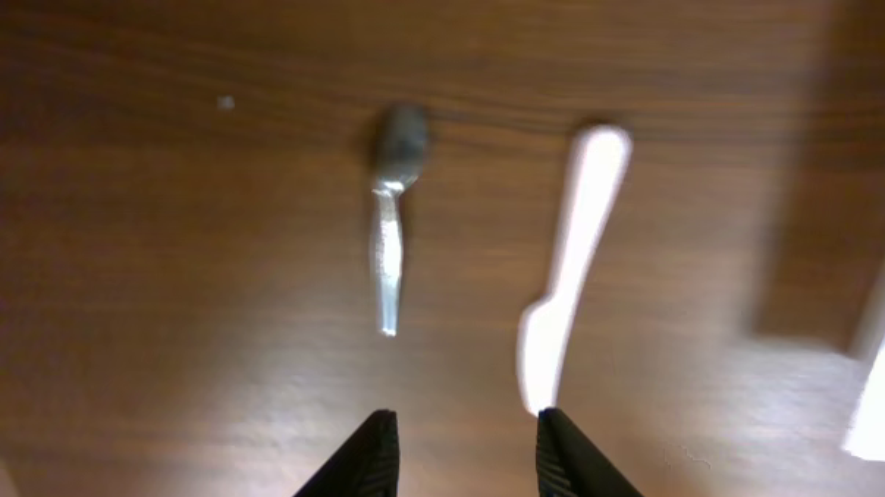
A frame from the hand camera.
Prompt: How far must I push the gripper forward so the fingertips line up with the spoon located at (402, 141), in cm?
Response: 17.4 cm

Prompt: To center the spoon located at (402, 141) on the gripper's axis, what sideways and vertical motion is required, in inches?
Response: 1.3 in left / 0.9 in up

